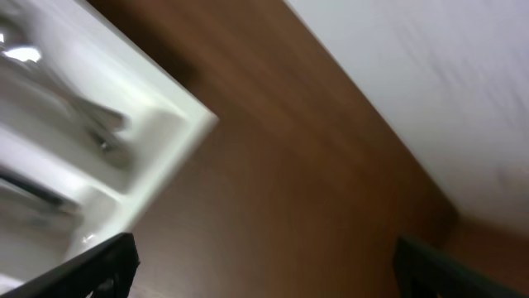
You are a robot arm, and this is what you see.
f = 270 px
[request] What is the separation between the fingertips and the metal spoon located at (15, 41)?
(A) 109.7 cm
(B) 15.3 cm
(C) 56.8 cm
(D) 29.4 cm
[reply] (D)
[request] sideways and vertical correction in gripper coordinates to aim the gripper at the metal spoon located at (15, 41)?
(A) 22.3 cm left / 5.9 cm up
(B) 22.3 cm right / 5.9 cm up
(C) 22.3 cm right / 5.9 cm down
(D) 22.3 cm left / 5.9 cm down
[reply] (A)
